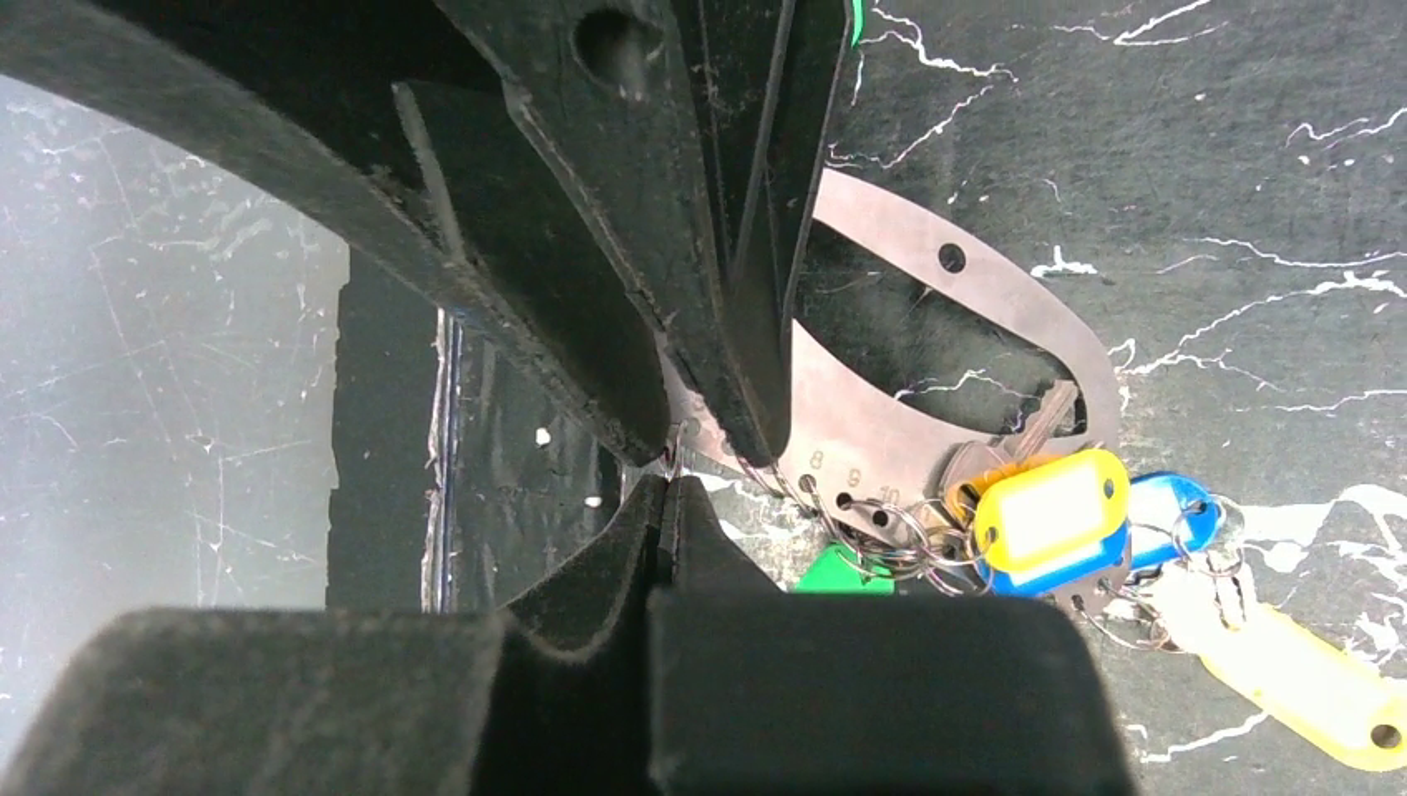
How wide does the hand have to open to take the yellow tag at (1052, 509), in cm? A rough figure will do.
It measures about 2 centimeters.
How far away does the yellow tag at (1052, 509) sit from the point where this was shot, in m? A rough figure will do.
I'd estimate 0.16 meters.
